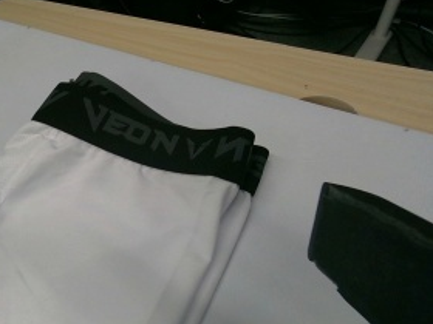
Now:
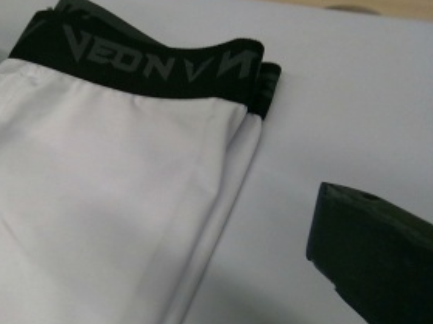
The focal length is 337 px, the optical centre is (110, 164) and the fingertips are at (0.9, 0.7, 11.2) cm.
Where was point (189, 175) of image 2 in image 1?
[187, 242]
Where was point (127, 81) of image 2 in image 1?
[137, 152]
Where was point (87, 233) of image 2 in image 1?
[95, 287]
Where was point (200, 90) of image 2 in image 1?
[199, 167]
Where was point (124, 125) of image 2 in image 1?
[132, 192]
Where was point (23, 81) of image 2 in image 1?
[45, 143]
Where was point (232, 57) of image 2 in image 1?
[228, 143]
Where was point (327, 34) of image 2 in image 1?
[308, 125]
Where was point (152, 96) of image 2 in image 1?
[157, 168]
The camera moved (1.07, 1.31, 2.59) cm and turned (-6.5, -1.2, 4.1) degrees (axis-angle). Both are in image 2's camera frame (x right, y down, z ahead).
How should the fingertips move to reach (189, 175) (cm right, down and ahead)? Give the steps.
In image 1: (187, 242)
Lens distortion: small
Without the rotation = (187, 242) rotated by (6.5, 1.2, -4.1) degrees = (197, 197)
Shift in y = 197 - 175 = 22 px
Pixels from centre = 197 - 164 = 33 px
Depth = (focal length * move down - pixels from centre * move ahead) / shift = (337 * 1.31 - 33 * 2.59) / 22 = (441.47 - 85.47) / 22 = 356 / 22 = 16.2 cm
Right of the camera = (x - centre x) * depth / focal length = (189 - 110) * 16.2 / 337 = 3.8 cm
Down from the camera = (y - centre y) * depth / focal length = (175 - 164) * 16.2 / 337 = 0.5 cm
From the fingertips = (right, down, depth) - fingertips = (3.8, 0.5, 16.2) - (0.9, 0.7, 11.2) = (2.9, -0.2, 5.0) cm
Between the fingers? no
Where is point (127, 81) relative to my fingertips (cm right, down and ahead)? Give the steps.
In image 1: (137, 152)
Lens distortion: small
Without the rotation = (137, 152) rotated by (6.5, 1.2, -4.1) degrees = (142, 111)
Shift in y = 111 - 81 = 30 px
Pixels from centre = 111 - 164 = -53 px
Depth = (focal length * move down - pixels from centre * move ahead) / shift = (337 * 1.31 - (-53) * 2.59) / 30 = (441.47 - (-137.27)) / 30 = 578.74 / 30 = 19.3 cm
Right of the camera = (x - centre x) * depth / focal length = (127 - 110) * 19.3 / 337 = 1.0 cm
Down from the camera = (y - centre y) * depth / focal length = (81 - 164) * 19.3 / 337 = -4.8 cm
From the fingertips = (right, down, depth) - fingertips = (1.0, -4.8, 19.3) - (0.9, 0.7, 11.2) = (0.1, -5.5, 8.1) cm
Between the fingers? no
